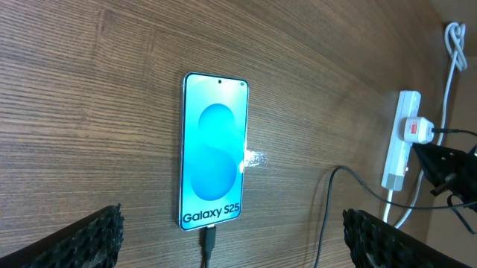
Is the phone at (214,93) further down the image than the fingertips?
no
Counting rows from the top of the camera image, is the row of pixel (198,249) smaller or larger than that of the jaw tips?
larger
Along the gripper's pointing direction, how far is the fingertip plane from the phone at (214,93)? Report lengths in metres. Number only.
0.147
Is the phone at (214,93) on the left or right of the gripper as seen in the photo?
left
